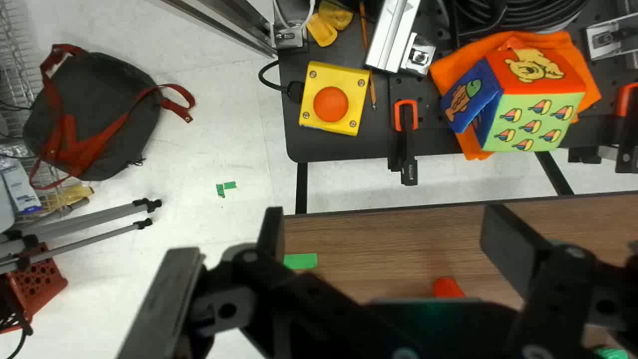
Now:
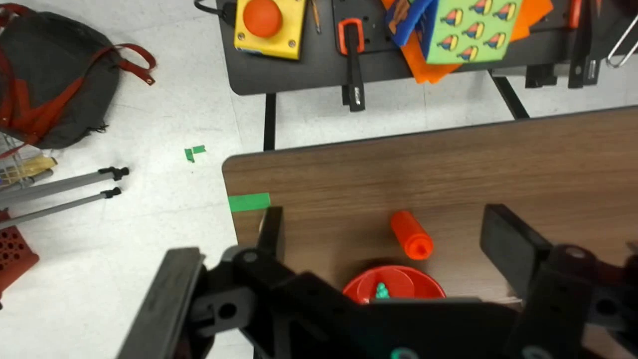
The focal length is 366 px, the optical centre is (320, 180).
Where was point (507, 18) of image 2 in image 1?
[563, 118]
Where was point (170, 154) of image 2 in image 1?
[202, 188]
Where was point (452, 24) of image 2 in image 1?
[511, 120]
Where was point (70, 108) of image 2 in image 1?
[113, 143]
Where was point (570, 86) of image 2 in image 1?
[617, 170]
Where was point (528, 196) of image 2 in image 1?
hidden
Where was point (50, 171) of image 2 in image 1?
[86, 200]
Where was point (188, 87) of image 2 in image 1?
[224, 125]
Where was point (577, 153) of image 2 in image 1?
[623, 231]
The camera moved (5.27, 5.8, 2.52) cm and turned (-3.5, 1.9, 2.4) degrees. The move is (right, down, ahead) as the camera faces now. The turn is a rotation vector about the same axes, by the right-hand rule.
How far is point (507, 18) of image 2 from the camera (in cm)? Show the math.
Match in image 1: (563, 118)
Lens distortion: small
Corrected for the turn = (563, 118) rotated by (3.5, -1.9, -2.4) degrees = (546, 86)
Shift in y = 86 - 18 = 68 px
Pixels from centre = 86 - 180 = -94 px
Depth = (focal length × move down - pixels from centre × move ahead) / shift = (366 × 5.8 - (-94) × 2.52) / 68 = (2122.8 - (-236.88)) / 68 = 2359.68 / 68 = 34.7 cm
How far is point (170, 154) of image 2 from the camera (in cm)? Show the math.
Match in image 1: (202, 188)
Lens distortion: small
Corrected for the turn = (202, 188) rotated by (3.5, -1.9, -2.4) degrees = (188, 171)
Shift in x = 188 - 170 = 18 px
Pixels from centre = 188 - 320 = -132 px
Depth = (focal length × move right - pixels from centre × move ahead) / shift = (366 × 5.27 - (-132) × 2.52) / 18 = (1928.82 - (-332.64)) / 18 = 2261.46 / 18 = 125.6 cm
